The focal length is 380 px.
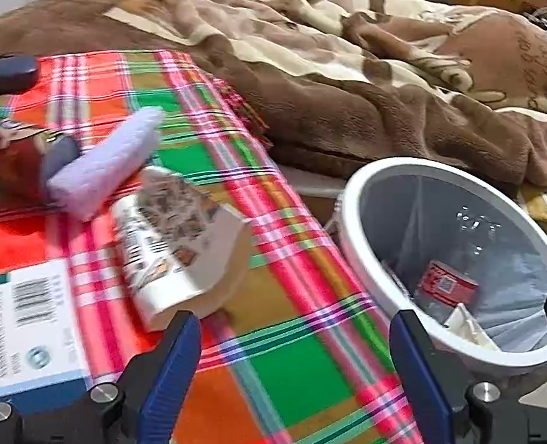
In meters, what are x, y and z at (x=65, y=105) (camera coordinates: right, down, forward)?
(-0.212, -0.117, 0.335)

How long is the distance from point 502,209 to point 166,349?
39.3 cm

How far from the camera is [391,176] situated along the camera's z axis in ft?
1.206

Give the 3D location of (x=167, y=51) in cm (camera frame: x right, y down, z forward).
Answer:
(-14.8, -23.0, 47.2)

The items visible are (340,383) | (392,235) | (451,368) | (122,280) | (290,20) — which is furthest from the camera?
(290,20)

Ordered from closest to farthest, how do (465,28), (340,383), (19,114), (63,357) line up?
(63,357) < (340,383) < (19,114) < (465,28)

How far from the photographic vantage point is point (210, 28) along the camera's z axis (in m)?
0.640

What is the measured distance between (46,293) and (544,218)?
0.818 meters

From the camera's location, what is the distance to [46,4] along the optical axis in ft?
1.880

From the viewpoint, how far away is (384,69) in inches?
32.32

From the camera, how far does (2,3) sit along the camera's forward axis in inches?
44.07

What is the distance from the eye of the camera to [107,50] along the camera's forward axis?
19.53 inches

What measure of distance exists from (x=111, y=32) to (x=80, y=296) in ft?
1.765

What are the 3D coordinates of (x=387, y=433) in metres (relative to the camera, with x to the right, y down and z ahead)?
(0.058, 0.111, 0.173)

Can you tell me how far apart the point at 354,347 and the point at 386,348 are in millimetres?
20

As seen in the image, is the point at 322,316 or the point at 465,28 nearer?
the point at 322,316

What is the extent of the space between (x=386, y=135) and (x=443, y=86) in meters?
0.430

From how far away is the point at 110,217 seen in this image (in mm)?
245

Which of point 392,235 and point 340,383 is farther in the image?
point 392,235

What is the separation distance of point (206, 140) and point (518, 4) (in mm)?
2163

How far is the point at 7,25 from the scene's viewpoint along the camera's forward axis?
0.471m

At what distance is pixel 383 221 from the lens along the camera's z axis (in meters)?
0.401
